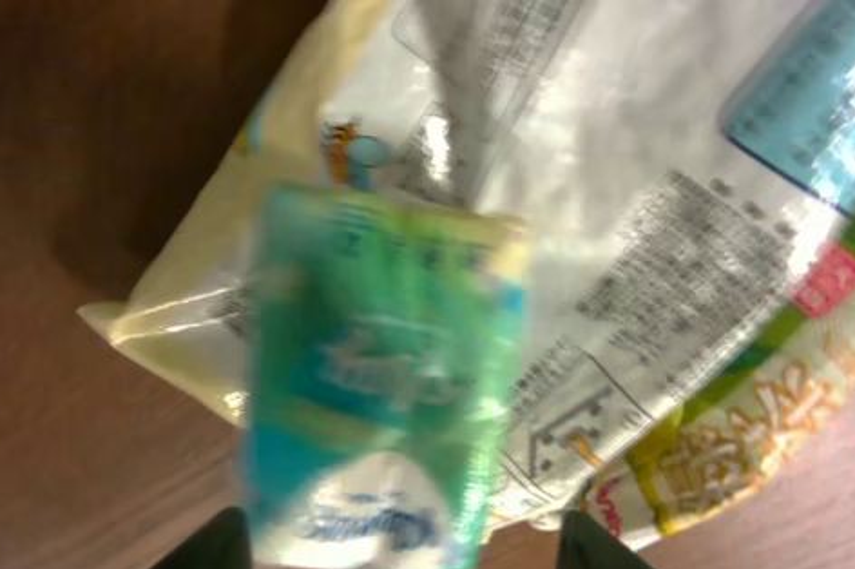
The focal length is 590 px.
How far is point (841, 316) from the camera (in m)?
0.128
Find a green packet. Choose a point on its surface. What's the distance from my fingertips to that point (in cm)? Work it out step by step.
Where the fingertips would meet: at (399, 539), depth ≈ 9.5 cm
Green packet: at (388, 289), depth ≈ 10.1 cm
Forward = object depth - fingertip depth = 10.1 - 9.5 = 0.6 cm
Right of the fingertips ≈ -0.2 cm
Down from the fingertips ≈ -4.1 cm
Total distance = √(forward² + right² + down²) = √(0.6² + (-0.2)² + (-4.1)²) = 4.1 cm
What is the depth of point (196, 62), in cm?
15.7
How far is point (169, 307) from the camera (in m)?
0.141
